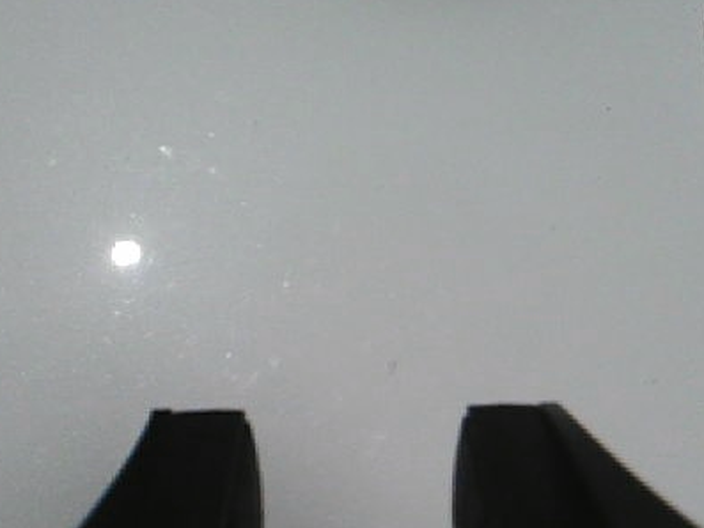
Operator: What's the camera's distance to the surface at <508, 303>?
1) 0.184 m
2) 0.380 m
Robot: 2
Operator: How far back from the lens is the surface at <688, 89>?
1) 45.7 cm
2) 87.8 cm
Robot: 1
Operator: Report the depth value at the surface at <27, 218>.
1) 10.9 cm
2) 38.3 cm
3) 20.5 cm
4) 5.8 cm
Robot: 2
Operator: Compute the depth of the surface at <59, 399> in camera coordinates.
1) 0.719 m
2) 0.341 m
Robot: 2
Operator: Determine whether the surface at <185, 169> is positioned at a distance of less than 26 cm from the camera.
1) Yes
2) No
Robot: 2
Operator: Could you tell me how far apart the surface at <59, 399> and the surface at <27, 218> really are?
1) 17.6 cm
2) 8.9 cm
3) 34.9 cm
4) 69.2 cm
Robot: 2
